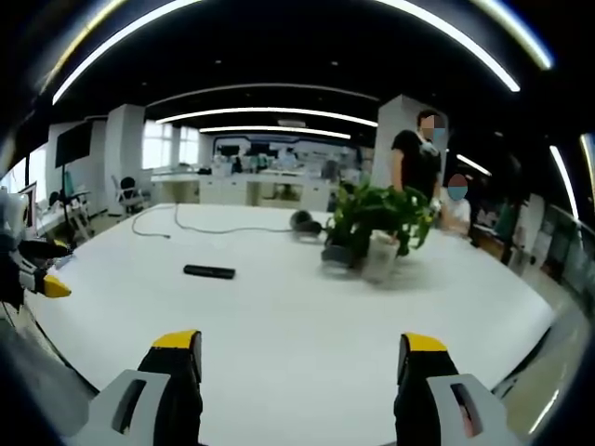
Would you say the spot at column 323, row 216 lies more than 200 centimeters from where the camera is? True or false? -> false
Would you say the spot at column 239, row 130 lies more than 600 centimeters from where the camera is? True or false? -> false
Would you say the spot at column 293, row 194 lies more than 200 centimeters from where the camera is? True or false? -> true
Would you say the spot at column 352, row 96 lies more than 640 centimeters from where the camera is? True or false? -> false
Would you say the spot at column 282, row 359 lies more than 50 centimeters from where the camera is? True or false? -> false
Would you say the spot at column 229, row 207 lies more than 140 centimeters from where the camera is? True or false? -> false
